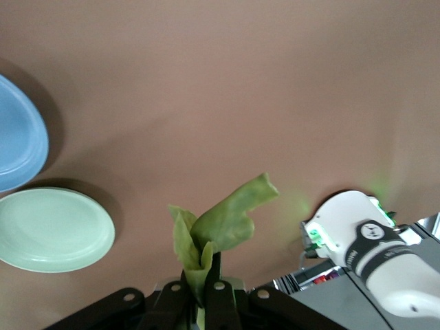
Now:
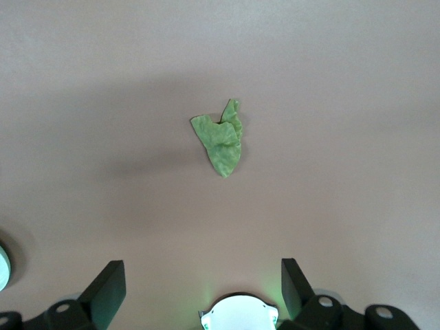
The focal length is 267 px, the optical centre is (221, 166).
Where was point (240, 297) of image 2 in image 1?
[343, 193]
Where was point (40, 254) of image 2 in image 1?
[138, 201]
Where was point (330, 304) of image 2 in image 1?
on the gripper
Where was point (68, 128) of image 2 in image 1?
[160, 24]
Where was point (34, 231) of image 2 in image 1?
[128, 175]
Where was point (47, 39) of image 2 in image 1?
out of view
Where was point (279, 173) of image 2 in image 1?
[393, 36]
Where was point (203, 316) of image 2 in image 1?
[306, 225]
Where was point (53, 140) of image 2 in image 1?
[143, 45]
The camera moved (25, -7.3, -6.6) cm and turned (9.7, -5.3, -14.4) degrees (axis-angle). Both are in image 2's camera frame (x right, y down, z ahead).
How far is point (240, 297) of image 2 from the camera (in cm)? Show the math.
In image 1: (343, 193)
Lens distortion: small
With the camera's turn undone = (343, 193) rotated by (-9.7, 5.3, 14.4) degrees = (363, 278)
Disparity in x = 363 - 240 = 123 px
Pixels from centre = 363 - 221 = 142 px
Depth = (focal length * move right - pixels from centre * move ahead) / disparity = (267 * 25 - 142 * (-6.6)) / 123 = (6675 - (-937.2)) / 123 = 7612.2 / 123 = 61.9 cm
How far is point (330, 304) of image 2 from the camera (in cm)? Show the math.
In image 1: it moves with the camera, so can't triangulate
Depth by eye: about 10.1 cm
